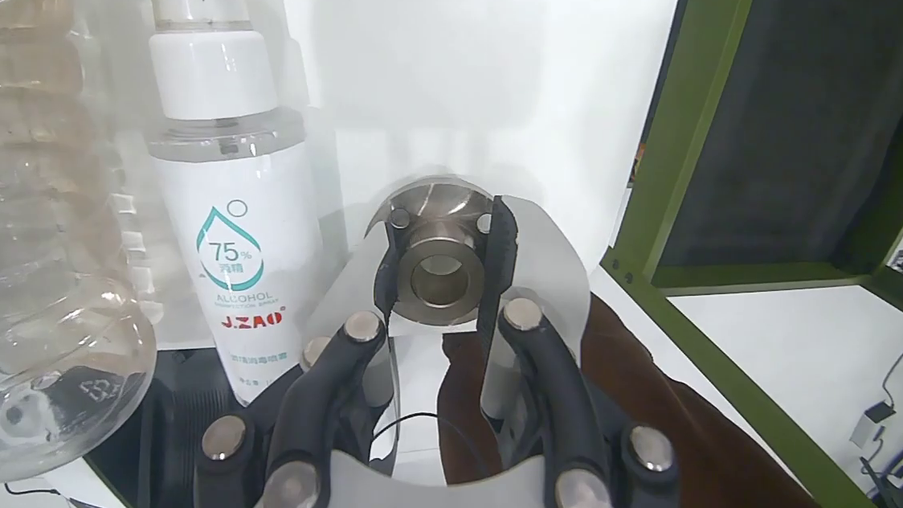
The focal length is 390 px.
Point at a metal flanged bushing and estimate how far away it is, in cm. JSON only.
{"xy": [434, 218], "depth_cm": 12.7}
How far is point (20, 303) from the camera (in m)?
0.099
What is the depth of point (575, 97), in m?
0.129
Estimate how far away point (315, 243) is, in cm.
11.9
